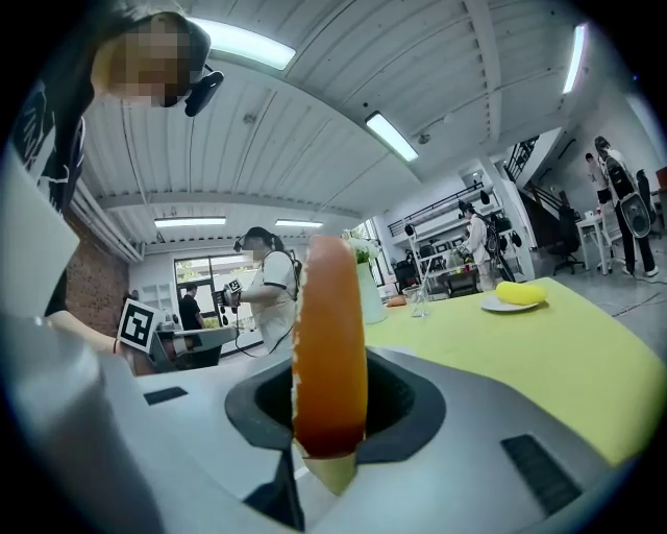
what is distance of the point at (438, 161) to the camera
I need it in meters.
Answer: The camera is 2.637 m from the point at (438, 161).
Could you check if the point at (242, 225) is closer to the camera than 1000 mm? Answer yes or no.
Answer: no
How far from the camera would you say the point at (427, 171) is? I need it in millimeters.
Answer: Looks like 3006 mm.
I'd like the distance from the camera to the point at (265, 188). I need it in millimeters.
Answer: Roughly 2448 mm.
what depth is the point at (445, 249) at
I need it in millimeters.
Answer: 2803 mm from the camera.
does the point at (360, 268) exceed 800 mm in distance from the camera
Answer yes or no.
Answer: no
